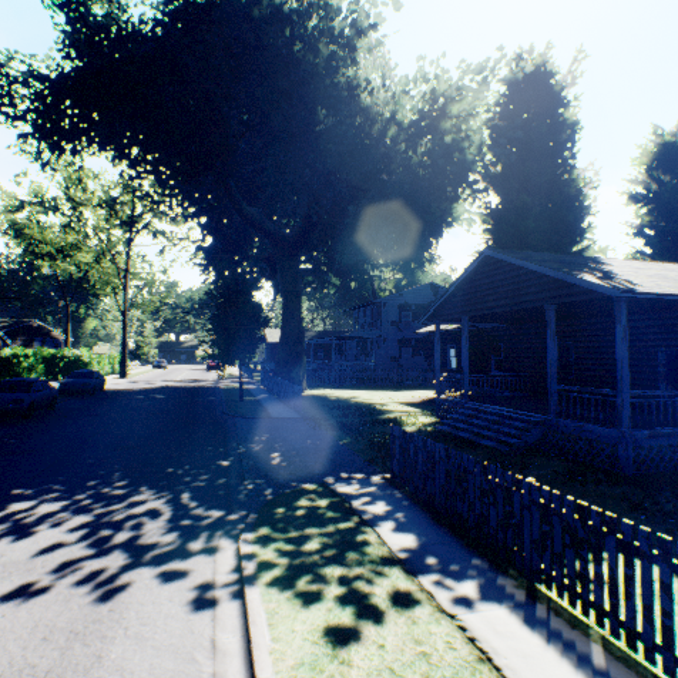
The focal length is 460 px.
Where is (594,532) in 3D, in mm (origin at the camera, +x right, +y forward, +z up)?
(2768, 4965, -2075)

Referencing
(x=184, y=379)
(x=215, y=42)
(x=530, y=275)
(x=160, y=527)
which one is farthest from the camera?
(x=184, y=379)

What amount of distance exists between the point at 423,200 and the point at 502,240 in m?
7.16

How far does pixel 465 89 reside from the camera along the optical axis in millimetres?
22604

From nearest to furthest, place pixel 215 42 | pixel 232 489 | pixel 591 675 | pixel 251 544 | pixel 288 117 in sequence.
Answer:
pixel 591 675 → pixel 251 544 → pixel 232 489 → pixel 288 117 → pixel 215 42

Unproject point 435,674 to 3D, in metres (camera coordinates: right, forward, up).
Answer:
(0.86, 4.16, -2.97)

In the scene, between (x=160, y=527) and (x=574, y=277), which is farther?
(x=574, y=277)

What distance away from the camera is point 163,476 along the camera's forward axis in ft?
35.8

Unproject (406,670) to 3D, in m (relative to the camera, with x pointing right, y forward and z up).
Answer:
(0.61, 4.22, -2.97)

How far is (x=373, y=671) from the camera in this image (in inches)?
165

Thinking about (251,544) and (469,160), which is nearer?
(251,544)

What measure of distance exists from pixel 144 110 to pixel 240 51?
26.6 ft

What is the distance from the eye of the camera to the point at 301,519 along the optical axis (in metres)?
7.95

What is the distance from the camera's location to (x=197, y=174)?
82.7ft

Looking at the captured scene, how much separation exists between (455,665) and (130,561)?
4.62 metres

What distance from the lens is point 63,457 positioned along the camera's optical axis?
12784 millimetres

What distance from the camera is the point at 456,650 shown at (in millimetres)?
4496

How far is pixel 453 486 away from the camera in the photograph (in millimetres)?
7901

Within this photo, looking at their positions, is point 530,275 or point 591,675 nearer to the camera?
point 591,675

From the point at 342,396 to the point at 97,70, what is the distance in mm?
25100

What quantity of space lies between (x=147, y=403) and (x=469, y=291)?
18.6 meters

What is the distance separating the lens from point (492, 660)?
4362 mm

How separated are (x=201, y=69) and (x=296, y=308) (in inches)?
670
